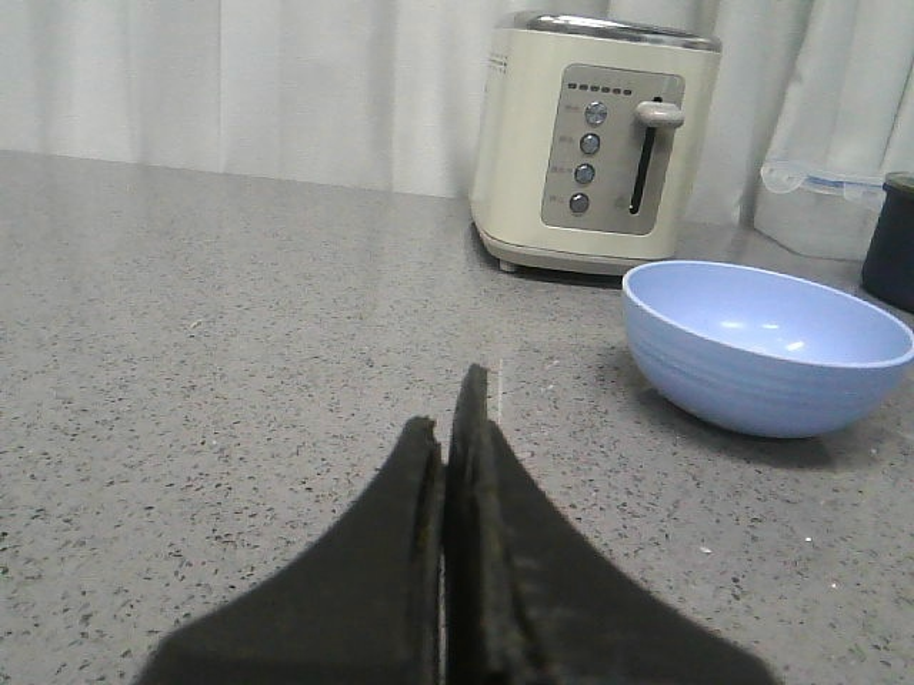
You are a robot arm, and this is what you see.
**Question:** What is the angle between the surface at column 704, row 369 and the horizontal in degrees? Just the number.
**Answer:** 78

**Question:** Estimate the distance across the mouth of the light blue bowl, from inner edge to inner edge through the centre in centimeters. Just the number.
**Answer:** 12.7

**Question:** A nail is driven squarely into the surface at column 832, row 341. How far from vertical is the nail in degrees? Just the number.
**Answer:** 63

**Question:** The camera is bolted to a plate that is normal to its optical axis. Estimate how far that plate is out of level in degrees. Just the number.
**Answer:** 66

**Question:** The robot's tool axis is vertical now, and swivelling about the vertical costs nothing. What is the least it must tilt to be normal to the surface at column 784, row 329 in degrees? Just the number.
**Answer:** 57

